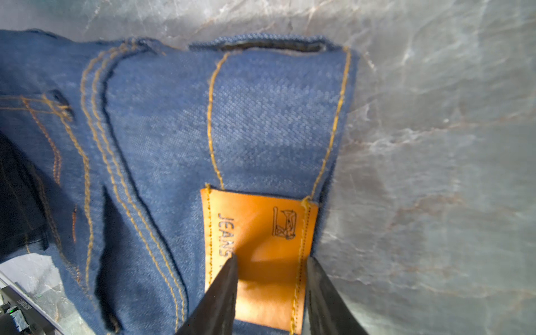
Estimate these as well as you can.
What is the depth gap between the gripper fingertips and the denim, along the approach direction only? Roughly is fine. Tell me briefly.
Still 2 cm.
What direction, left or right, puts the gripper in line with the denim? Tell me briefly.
left
